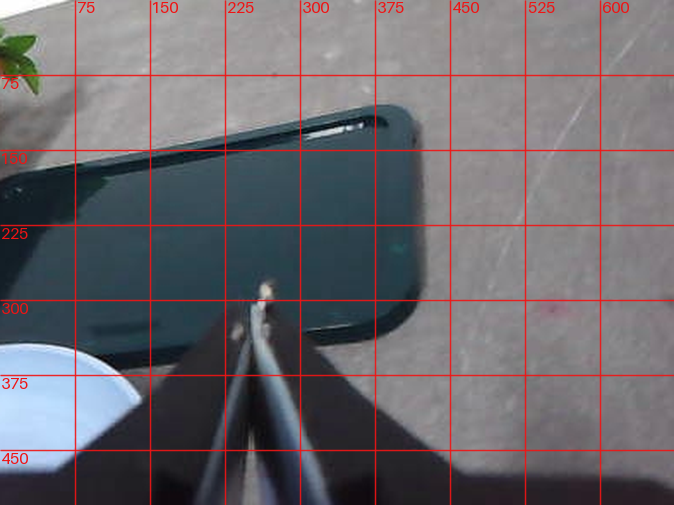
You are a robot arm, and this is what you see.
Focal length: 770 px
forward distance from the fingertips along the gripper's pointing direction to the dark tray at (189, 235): 9.3 in
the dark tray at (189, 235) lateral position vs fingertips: 1.2 in to the left
